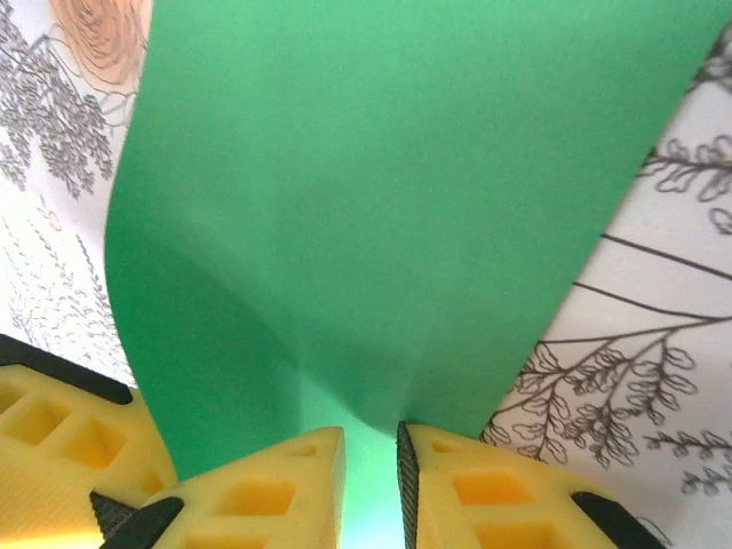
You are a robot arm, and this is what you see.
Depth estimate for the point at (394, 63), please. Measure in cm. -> 6.7
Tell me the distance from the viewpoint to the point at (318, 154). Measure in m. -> 0.081
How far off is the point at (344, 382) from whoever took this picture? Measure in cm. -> 9.9
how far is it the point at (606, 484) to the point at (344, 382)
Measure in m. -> 0.053
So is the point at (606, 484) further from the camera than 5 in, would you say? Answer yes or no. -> No
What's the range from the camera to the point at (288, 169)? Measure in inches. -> 3.4
